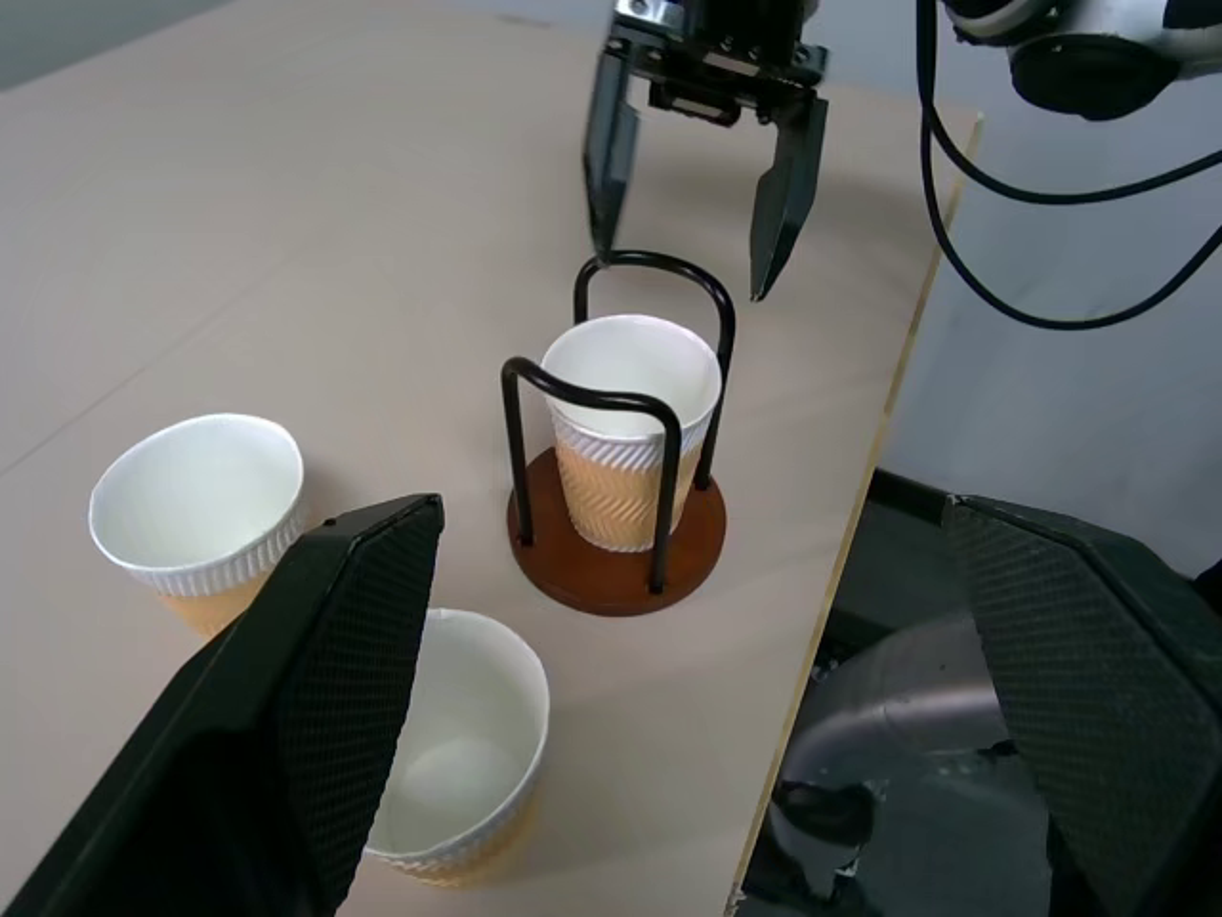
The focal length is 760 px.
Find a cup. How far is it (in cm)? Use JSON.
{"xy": [197, 511], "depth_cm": 29.8}
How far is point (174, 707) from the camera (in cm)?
6.1
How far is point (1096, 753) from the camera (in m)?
0.072
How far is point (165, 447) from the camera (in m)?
0.285
